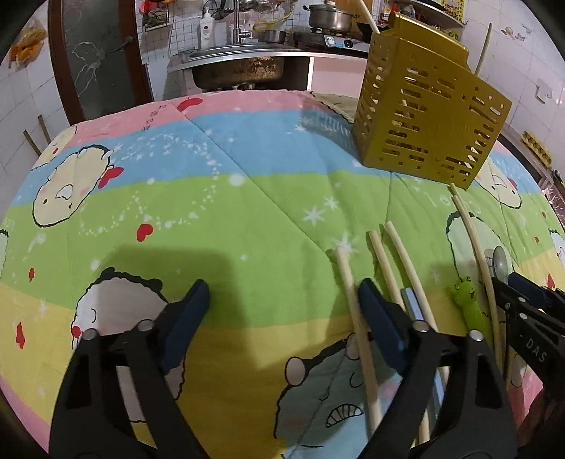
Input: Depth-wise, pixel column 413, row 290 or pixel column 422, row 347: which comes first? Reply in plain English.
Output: It looks like pixel column 422, row 347 is nearer.
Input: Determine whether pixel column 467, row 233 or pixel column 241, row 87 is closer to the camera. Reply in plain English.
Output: Pixel column 467, row 233, by the look of it.
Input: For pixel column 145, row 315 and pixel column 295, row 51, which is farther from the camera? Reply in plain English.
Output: Looks like pixel column 295, row 51.
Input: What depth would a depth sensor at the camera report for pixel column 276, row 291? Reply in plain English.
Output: I'd estimate 4.6 inches.
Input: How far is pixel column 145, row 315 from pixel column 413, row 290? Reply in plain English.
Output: I get 6.4 inches.
